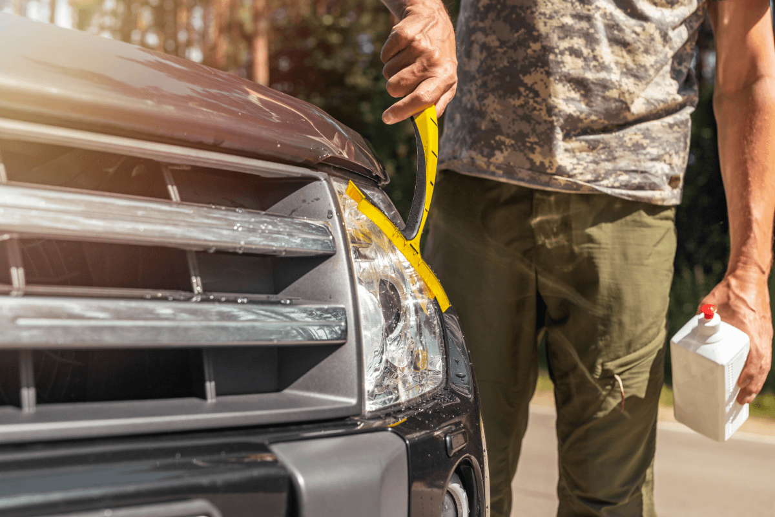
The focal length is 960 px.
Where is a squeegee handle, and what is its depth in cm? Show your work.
Pixel: (423, 173)
Edge pixels: (415, 249), (431, 106)
Span in pixels = √((431 − 415)² + (249 − 106)²) = 144 px
Physical span ≈ 18.5 cm
Depth = focal length × physical span / span in pixels = 960 × 18.5 / 144 = 123.3 cm
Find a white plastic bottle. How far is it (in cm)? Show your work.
Pixel: (709, 374)
Edge pixels: (706, 304), (712, 438)
Span in pixels = √((712 − 706)² + (438 − 304)²) = 134 px
Physical span ≈ 20.6 cm
Depth = focal length × physical span / span in pixels = 960 × 20.6 / 134 = 147.6 cm
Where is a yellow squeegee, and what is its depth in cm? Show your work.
Pixel: (418, 204)
Edge pixels: (418, 114), (441, 309)
Span in pixels = √((441 − 418)² + (309 − 114)²) = 196 px
Physical span ≈ 25.1 cm
Depth = focal length × physical span / span in pixels = 960 × 25.1 / 196 = 122.9 cm
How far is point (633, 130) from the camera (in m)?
1.547
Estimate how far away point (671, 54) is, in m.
1.551
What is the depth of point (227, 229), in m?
0.979
